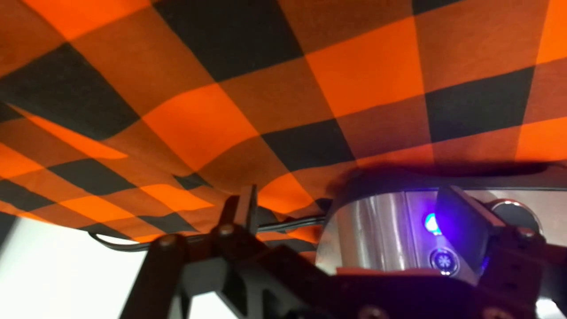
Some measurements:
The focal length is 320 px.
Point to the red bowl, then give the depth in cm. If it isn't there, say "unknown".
unknown
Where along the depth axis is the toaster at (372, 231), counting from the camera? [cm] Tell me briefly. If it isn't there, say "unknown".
Somewhere near 17.6 centimetres.
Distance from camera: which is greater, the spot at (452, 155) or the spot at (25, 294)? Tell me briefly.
Farther: the spot at (25, 294)
